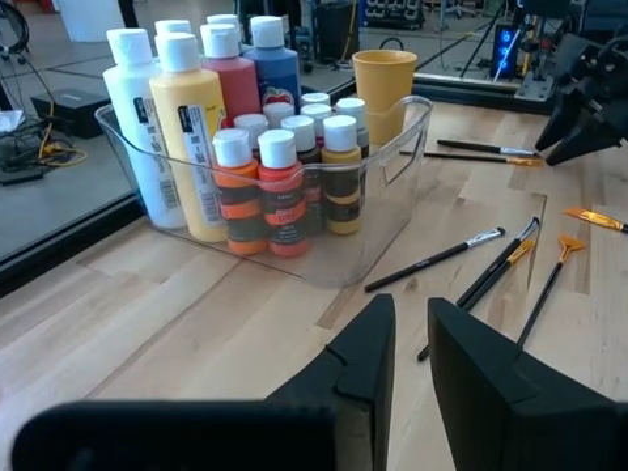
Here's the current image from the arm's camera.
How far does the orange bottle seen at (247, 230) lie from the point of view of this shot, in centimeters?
Maybe 34.6 cm.
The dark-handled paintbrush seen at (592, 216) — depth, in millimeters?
Somewhere near 419 mm.
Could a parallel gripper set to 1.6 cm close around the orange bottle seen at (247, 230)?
no
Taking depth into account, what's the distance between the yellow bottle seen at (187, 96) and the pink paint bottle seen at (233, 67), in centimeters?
It's about 5.5 cm.
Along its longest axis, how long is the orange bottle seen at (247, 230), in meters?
0.102 m end to end.
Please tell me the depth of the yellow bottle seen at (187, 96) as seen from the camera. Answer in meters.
Approximately 0.306 m.
